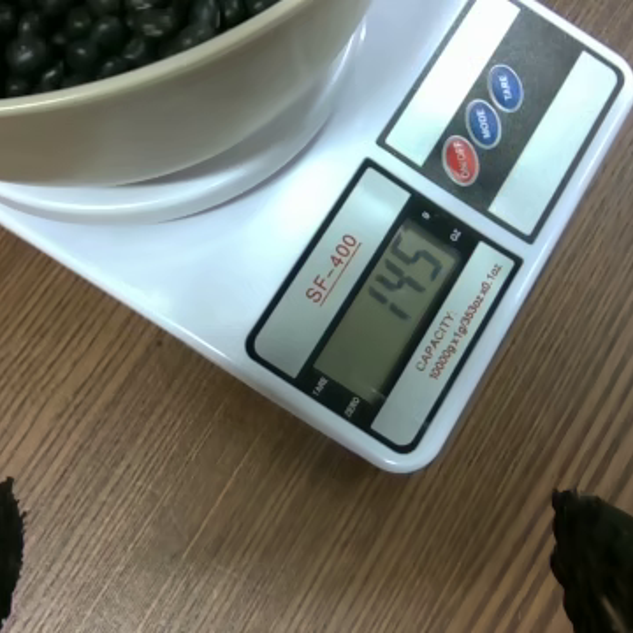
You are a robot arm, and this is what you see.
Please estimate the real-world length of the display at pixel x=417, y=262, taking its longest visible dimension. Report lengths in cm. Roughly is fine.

I'd say 5cm.

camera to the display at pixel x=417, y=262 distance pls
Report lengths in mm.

166mm or so.

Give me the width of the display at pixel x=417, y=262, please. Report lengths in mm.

20mm or so.

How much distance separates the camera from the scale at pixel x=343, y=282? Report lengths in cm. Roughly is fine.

Close to 16cm.

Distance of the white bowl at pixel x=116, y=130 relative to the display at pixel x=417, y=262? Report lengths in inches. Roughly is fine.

4in

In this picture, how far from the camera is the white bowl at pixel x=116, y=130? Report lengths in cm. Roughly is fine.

Roughly 10cm from the viewpoint.

